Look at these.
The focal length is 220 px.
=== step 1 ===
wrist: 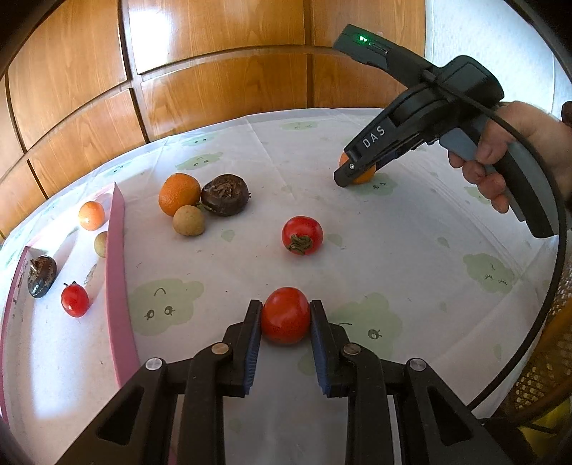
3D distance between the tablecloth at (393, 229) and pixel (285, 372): 5.5in.
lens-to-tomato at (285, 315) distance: 3.9in.
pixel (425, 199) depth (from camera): 7.8in.
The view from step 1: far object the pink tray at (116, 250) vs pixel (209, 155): Pixel (209, 155).
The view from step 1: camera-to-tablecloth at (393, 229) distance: 6.6in.
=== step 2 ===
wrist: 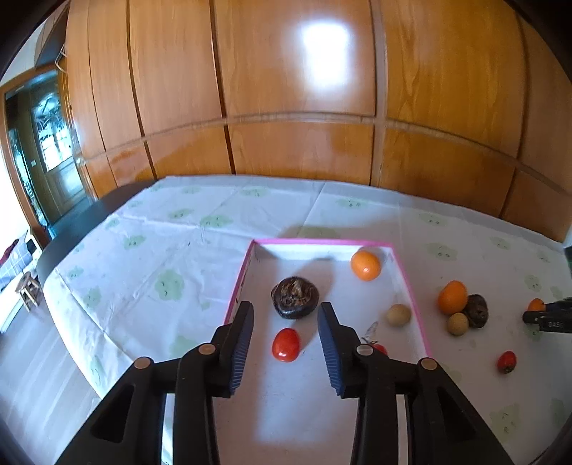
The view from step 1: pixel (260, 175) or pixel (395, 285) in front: Pixel (395, 285).
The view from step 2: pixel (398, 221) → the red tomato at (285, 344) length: 11.8in.
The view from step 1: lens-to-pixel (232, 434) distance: 3.0in.
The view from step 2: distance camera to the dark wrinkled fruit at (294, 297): 8.4in.
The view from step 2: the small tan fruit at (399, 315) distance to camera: 7.6in.
